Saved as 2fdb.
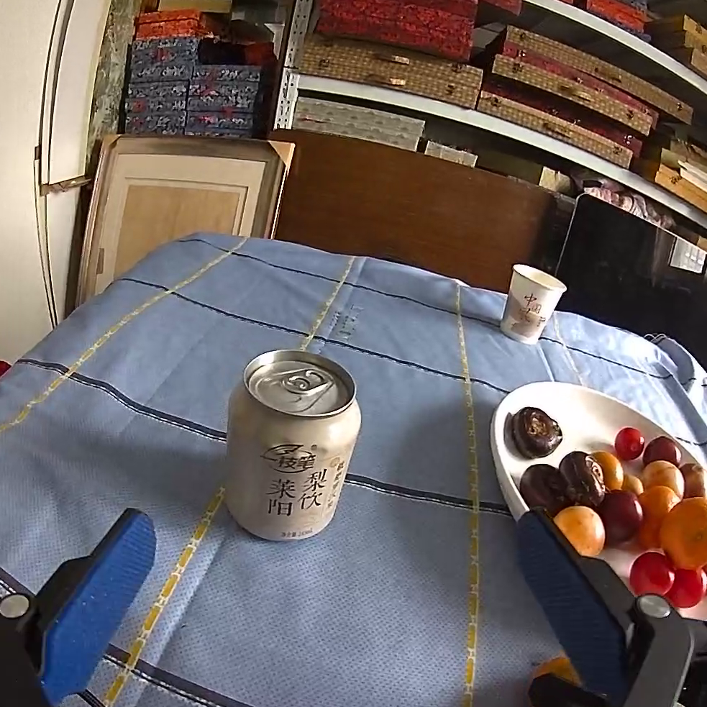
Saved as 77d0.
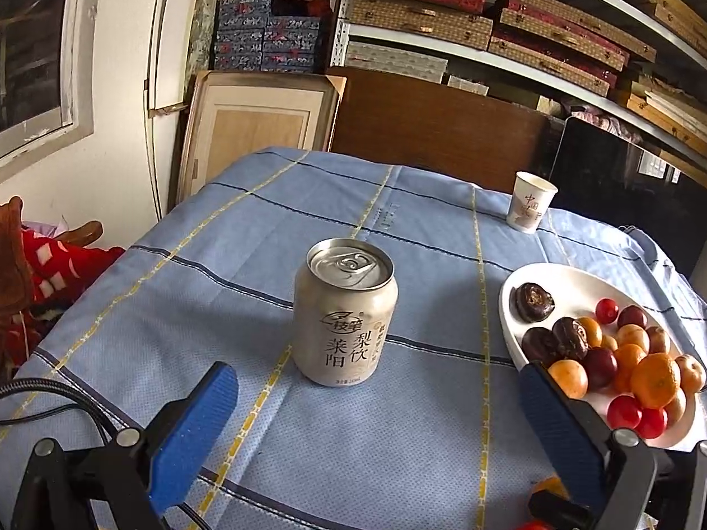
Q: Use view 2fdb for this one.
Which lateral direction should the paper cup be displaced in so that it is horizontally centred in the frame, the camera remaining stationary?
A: left
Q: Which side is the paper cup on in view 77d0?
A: right
